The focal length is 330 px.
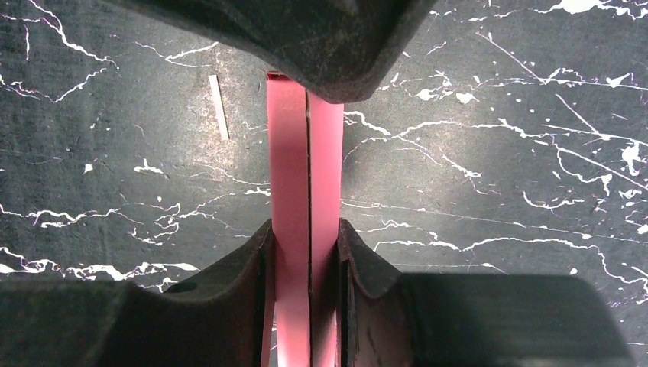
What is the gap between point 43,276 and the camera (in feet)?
0.712

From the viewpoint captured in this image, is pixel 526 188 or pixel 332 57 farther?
pixel 526 188

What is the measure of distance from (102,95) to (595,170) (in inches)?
11.31

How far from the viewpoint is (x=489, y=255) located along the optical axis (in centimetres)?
21.7

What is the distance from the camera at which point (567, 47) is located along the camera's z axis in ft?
0.568

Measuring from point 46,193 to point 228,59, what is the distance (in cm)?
13.9

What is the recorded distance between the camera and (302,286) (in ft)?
0.377

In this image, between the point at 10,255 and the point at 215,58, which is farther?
the point at 10,255

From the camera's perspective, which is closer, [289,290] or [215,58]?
[289,290]

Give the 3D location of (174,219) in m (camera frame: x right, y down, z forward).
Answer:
(-0.093, 0.020, 0.204)

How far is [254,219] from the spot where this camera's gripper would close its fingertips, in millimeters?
66

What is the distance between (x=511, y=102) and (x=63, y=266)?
11.59 inches

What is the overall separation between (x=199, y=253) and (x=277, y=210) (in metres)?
0.125

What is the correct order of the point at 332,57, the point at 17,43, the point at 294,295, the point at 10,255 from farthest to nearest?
the point at 10,255 → the point at 17,43 → the point at 294,295 → the point at 332,57

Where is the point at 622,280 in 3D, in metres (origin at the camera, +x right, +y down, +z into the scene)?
(0.205, 0.065, 0.226)

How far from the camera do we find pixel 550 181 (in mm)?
200

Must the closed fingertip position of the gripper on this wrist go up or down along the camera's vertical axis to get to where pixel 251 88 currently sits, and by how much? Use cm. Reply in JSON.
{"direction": "up", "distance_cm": 7.1}

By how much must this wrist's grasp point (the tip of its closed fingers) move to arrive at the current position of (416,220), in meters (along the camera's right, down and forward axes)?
(0.065, 0.003, 0.058)

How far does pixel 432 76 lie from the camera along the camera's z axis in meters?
0.177

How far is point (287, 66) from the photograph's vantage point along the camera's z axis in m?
0.068

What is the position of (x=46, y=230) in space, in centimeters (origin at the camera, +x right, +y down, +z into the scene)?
(-17.4, 2.7, 20.5)

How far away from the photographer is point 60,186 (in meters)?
0.195

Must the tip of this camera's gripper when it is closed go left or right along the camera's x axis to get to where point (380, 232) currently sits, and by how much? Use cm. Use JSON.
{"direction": "right", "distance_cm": 4.3}

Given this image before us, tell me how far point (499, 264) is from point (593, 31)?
0.144 metres

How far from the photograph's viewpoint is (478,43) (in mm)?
172

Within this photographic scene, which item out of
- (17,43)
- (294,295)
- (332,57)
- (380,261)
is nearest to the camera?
(332,57)

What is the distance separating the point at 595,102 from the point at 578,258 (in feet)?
0.339
